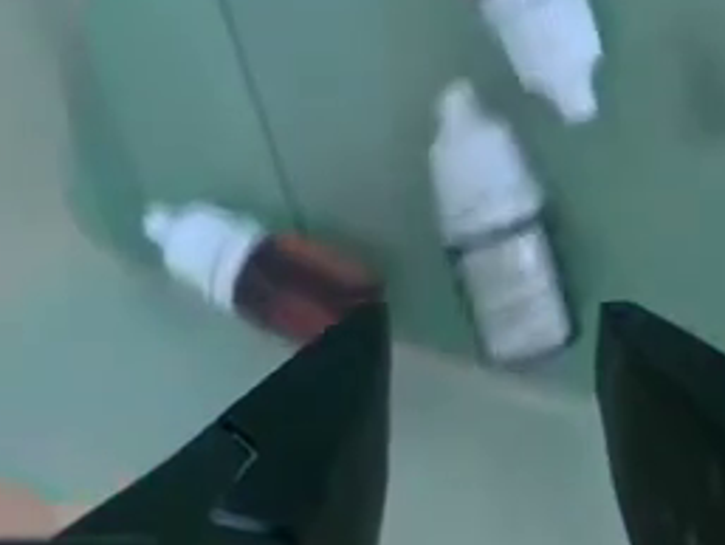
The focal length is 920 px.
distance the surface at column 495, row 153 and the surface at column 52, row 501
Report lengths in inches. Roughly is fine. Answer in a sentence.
The surface at column 52, row 501 lies at a distance from the surface at column 495, row 153 of about 6 inches.
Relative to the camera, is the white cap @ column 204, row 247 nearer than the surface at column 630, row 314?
Nope
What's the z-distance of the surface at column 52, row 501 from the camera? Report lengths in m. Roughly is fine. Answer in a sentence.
The range from the camera to the surface at column 52, row 501 is 0.23 metres.
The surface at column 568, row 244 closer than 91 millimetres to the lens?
Nope
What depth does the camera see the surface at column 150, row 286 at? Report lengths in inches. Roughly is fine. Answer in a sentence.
The surface at column 150, row 286 has a depth from the camera of 8 inches.
